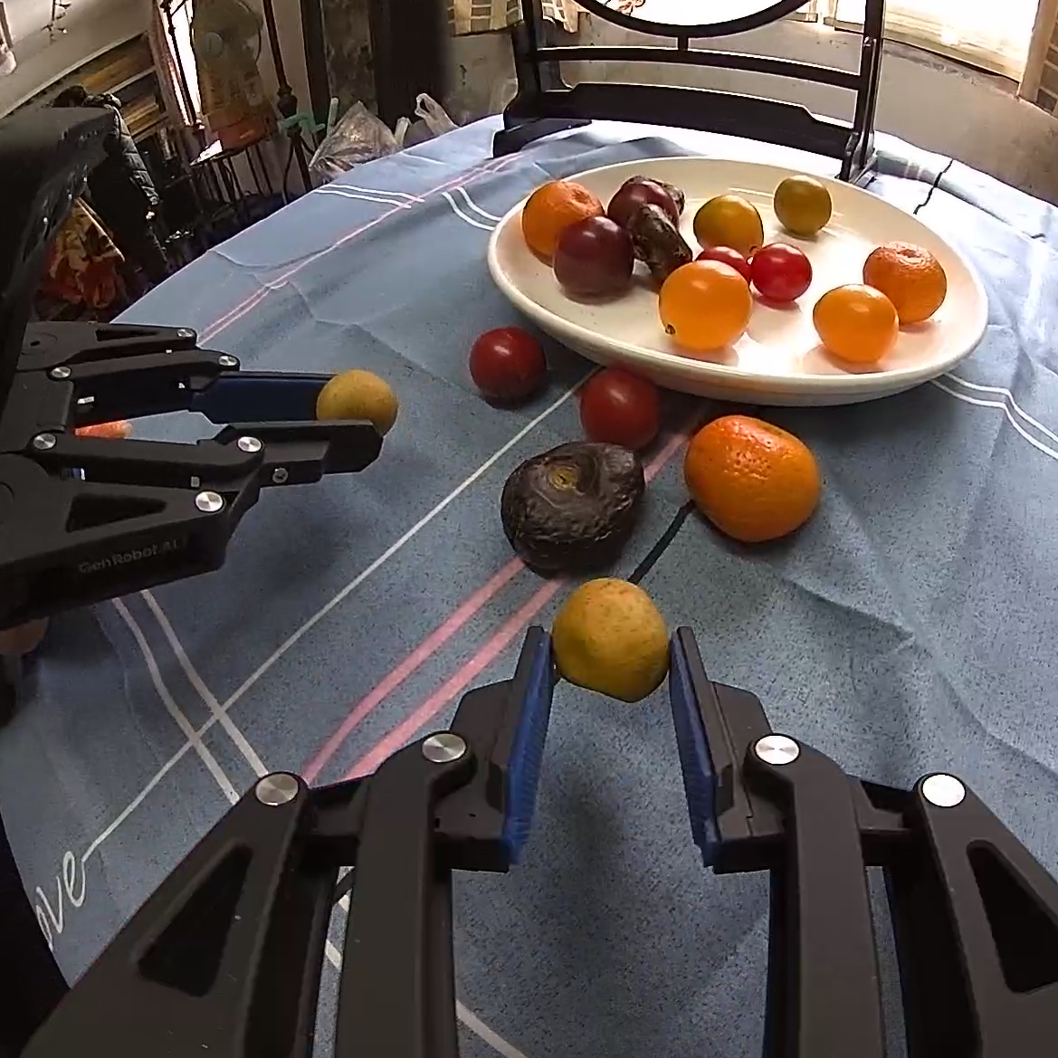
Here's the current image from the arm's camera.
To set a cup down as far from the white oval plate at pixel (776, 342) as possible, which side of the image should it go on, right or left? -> Left
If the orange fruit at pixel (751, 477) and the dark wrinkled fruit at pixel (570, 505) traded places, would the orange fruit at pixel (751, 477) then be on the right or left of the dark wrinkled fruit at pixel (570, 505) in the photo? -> Left
